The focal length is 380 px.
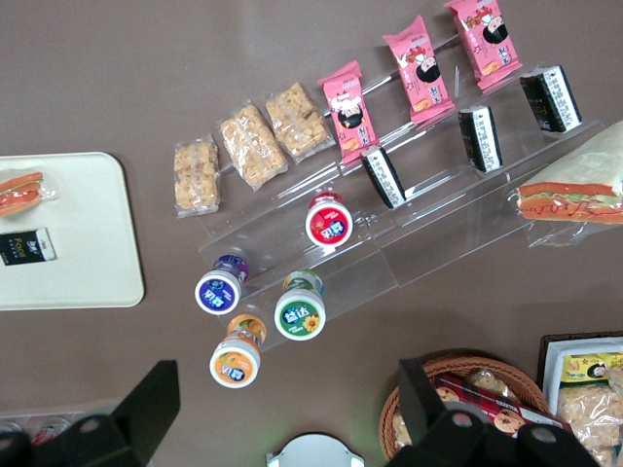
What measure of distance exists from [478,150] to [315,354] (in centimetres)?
44.1

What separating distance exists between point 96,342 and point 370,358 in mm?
502

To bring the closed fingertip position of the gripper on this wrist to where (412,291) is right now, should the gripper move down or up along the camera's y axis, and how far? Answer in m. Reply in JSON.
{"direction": "down", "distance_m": 0.045}

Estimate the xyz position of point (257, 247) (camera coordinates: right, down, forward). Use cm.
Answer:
(-9.7, 2.2, 62.3)

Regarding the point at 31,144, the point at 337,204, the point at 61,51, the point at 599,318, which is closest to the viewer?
the point at 337,204

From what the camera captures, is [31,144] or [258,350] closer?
[258,350]

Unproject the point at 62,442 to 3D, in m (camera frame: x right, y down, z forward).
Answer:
(-0.062, 0.051, 0.091)

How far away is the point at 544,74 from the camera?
416 millimetres

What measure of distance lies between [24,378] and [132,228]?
392mm

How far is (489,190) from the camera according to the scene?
591mm

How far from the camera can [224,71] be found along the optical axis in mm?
553

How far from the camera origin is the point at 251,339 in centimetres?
44.4

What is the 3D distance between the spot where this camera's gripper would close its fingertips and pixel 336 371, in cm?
57.0

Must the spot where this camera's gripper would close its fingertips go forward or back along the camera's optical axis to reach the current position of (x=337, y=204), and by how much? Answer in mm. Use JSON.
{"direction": "forward", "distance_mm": 277}

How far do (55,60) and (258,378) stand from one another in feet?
2.022

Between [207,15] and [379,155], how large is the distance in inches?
13.09

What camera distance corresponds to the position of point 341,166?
1.766ft

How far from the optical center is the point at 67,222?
622mm

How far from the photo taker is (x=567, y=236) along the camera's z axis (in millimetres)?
455

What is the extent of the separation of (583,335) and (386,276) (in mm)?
367

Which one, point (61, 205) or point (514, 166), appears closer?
point (514, 166)

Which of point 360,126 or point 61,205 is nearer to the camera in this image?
point 360,126

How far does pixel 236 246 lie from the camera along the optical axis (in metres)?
0.625

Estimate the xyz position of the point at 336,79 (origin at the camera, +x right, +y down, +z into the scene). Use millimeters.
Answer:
(27, -205, 494)

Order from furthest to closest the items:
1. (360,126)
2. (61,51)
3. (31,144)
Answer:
(31,144) → (61,51) → (360,126)

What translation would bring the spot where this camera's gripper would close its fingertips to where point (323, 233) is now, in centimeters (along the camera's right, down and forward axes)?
(1.9, -5.5, 28.6)

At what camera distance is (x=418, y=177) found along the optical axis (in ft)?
1.925
